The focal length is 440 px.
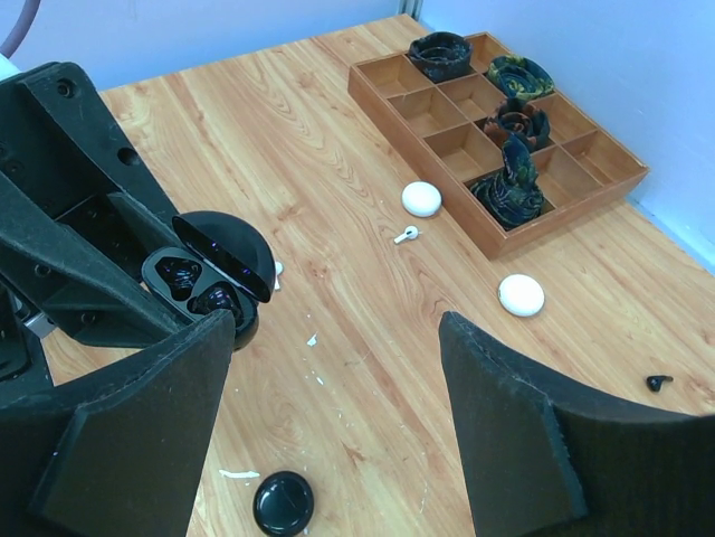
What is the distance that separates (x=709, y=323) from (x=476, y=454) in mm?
551

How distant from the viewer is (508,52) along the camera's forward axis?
0.69 metres

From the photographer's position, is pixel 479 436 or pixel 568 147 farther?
pixel 568 147

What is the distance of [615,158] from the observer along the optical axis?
59.7 cm

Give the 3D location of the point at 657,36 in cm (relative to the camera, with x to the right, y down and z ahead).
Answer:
(36.4, -27.5, 51.6)

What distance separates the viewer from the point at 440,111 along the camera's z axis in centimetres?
62.4

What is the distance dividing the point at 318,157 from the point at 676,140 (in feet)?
1.50

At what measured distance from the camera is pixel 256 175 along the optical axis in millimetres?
556

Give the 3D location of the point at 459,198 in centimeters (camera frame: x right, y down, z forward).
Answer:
(12.7, -8.0, 52.2)

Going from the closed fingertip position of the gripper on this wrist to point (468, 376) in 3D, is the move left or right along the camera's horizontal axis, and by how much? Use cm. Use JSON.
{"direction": "right", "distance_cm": 3.7}

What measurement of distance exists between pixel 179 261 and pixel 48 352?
1.126 feet

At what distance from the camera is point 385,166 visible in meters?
0.59

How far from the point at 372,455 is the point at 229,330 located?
28.9 cm

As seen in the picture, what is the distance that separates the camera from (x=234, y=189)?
1.770 feet

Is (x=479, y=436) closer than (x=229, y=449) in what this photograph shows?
Yes

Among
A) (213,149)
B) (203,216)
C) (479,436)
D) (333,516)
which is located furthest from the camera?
(213,149)

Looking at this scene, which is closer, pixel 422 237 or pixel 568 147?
pixel 422 237

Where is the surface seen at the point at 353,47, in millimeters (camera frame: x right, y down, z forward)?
(-1, -370, 735)

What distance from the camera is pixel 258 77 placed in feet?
2.18

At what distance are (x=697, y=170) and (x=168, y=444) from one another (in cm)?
66.7

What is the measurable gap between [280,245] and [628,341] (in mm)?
405

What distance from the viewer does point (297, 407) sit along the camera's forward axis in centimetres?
40.5

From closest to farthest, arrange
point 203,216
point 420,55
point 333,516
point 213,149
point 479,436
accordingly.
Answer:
point 479,436, point 203,216, point 333,516, point 213,149, point 420,55

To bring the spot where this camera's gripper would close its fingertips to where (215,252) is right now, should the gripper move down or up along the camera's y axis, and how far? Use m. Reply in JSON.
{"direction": "up", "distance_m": 0.024}

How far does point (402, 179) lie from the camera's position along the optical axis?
22.79 inches

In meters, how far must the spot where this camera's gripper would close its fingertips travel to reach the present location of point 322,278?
0.34

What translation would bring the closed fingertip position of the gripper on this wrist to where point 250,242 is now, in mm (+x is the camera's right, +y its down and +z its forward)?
(-31, -28, 10)
